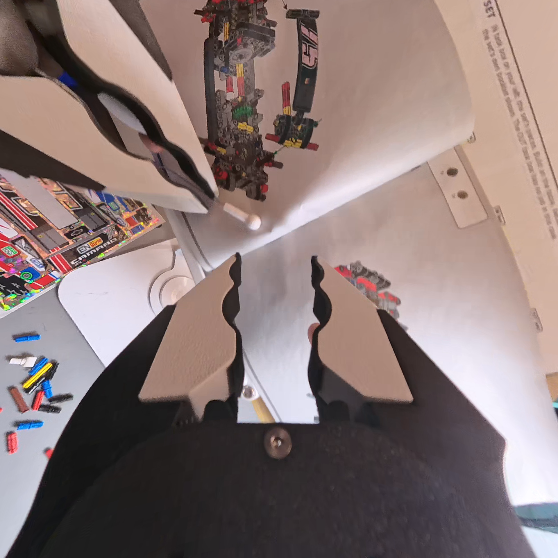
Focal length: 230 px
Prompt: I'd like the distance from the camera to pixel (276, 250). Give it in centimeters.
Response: About 17.8 cm

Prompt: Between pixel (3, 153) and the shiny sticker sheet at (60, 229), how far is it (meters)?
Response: About 0.230 m

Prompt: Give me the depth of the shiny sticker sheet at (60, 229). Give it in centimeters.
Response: About 26.1 cm

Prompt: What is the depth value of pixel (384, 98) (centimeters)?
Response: About 13.4 cm

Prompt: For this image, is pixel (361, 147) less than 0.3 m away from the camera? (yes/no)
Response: Yes

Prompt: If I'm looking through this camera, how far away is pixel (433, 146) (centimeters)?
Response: About 13.9 cm

